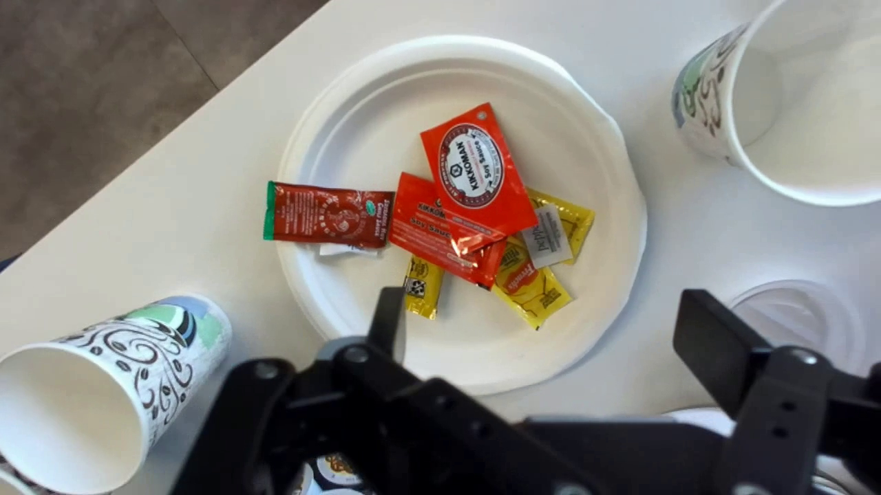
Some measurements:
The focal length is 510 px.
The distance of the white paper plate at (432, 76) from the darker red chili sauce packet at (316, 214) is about 10.8 centimetres.
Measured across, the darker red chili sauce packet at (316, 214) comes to 3.4 centimetres.
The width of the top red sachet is 4.6 centimetres.
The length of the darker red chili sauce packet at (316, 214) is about 7.5 centimetres.
